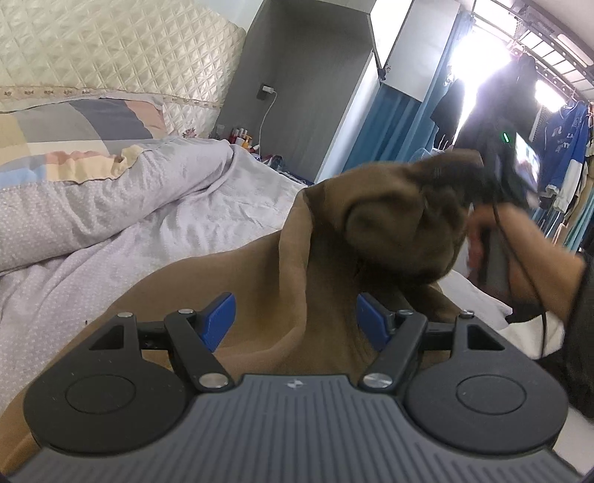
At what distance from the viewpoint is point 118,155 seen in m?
0.41

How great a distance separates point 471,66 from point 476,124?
1116 millimetres

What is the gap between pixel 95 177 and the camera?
324 mm

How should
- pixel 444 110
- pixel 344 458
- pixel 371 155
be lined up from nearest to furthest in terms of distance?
1. pixel 344 458
2. pixel 444 110
3. pixel 371 155

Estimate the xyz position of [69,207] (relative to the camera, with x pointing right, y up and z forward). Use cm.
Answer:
(-29.7, 3.9, 27.2)

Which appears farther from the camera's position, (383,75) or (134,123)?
(383,75)

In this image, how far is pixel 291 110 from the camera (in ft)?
4.94

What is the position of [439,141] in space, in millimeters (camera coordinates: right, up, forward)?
(1094, 745, 1880)

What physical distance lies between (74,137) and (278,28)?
1.29 metres

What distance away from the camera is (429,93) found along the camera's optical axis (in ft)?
6.12

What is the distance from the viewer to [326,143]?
1505 mm

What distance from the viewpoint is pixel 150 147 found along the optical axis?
1.609 ft

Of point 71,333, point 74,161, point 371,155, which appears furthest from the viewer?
point 371,155

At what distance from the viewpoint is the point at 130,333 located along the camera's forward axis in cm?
7.6

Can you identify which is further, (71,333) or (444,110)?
(444,110)

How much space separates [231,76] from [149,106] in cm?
53.6

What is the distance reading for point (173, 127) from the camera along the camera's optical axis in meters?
0.93

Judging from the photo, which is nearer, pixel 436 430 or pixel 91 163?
pixel 436 430

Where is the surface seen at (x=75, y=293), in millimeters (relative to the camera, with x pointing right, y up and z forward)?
(-228, -57, 215)

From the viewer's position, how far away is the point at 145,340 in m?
0.09

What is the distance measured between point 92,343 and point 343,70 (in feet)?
5.41

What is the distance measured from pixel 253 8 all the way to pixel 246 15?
0.203 feet

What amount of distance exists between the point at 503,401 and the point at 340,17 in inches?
58.37
